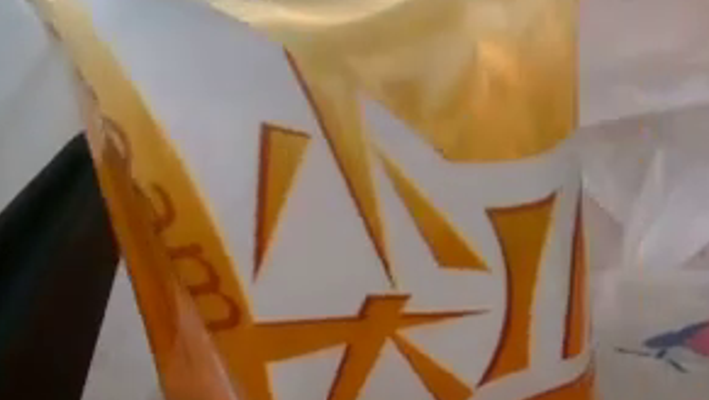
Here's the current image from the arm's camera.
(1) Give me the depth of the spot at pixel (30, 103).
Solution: 13.9 cm, roughly.
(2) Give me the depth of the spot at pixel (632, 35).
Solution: 22.2 cm, roughly.
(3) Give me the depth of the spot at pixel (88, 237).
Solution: 10.1 cm, roughly.
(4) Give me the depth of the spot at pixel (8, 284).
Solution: 8.9 cm, roughly.
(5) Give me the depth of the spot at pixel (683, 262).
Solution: 26.8 cm, roughly.
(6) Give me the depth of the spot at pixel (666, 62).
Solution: 24.4 cm, roughly.
